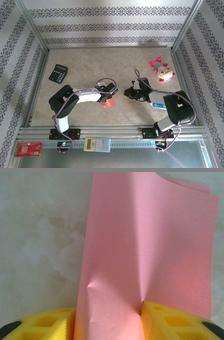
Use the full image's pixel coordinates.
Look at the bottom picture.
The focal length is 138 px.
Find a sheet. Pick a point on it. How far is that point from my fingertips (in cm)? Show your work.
Where the fingertips would meet: pixel (110, 307), depth ≈ 9.4 cm
Sheet: pixel (147, 242), depth ≈ 9.2 cm
Ahead = object depth - fingertip depth = 9.2 - 9.4 = -0.2 cm
Right of the fingertips ≈ 2.4 cm
Down from the fingertips ≈ -4.4 cm
Total distance = √(ahead² + right² + down²) = √((-0.2)² + 2.4² + (-4.4)²) = 5.0 cm
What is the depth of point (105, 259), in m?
0.09
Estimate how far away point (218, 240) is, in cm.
10.0
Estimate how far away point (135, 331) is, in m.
0.09
